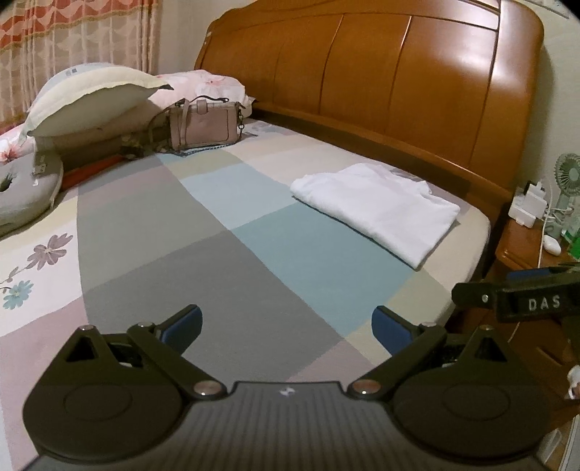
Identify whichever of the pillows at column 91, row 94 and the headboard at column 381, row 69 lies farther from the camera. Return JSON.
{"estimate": "headboard"}
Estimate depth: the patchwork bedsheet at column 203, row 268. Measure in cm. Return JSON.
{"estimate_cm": 33.7}
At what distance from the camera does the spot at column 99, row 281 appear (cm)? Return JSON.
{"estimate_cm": 30.3}
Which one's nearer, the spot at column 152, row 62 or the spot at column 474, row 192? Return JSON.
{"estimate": "spot at column 474, row 192"}
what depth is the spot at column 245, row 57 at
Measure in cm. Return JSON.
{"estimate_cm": 102.4}
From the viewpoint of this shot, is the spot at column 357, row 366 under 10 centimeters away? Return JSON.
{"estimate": false}
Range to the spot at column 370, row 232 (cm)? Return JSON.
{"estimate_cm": 38.7}
